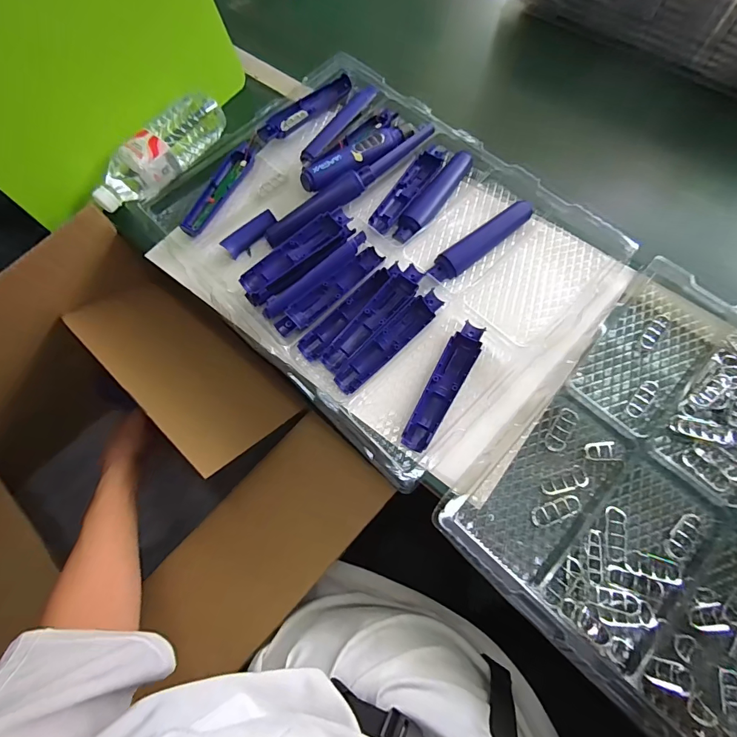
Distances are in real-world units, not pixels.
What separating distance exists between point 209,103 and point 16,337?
0.44 m

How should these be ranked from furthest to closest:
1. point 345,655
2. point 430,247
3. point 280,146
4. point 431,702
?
point 280,146 → point 430,247 → point 345,655 → point 431,702

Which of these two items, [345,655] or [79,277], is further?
[79,277]

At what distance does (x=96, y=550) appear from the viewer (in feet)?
1.60

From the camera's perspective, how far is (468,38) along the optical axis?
0.81 meters

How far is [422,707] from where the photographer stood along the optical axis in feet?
1.21

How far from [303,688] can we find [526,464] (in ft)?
1.00

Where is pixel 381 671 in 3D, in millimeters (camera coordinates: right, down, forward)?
(13, 292, 397)

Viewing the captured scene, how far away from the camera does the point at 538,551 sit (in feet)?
1.42

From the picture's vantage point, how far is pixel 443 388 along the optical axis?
483 millimetres

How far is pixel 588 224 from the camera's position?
54.9 cm

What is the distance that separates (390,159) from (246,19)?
0.47 metres

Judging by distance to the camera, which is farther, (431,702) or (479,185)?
(479,185)

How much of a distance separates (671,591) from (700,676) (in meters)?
0.07

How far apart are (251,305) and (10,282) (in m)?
0.30

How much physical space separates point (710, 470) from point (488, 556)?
10.33 inches

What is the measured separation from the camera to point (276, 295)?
1.704 ft

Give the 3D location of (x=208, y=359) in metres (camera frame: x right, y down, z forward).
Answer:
(-0.264, -0.015, 0.678)

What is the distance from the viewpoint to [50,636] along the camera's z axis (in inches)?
14.07

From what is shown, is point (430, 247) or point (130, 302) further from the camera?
point (130, 302)

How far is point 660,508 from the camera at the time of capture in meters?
0.44

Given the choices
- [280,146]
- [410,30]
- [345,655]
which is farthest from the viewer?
[410,30]

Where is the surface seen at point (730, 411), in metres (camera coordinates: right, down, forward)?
(0.407, 0.049, 0.464)
